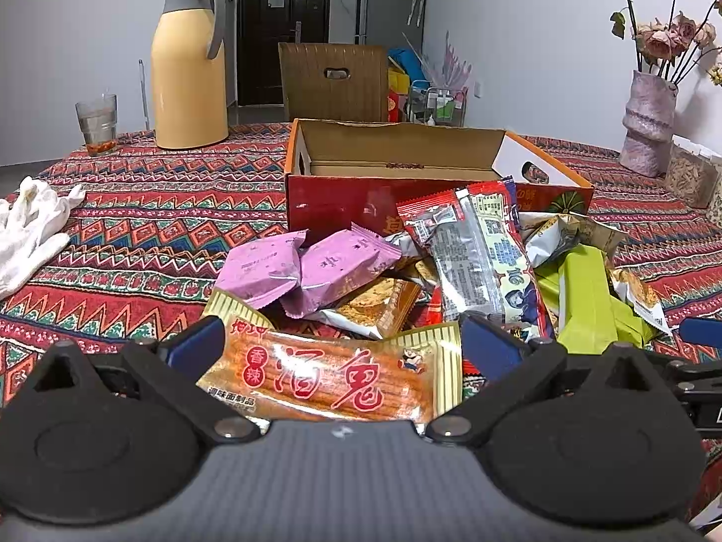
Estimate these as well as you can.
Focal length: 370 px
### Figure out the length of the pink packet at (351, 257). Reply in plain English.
Best guess, 8.8 cm.

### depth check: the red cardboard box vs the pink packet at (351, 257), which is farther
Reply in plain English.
The red cardboard box, it's more distant.

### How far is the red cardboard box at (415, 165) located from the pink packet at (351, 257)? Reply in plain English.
~31.7 cm

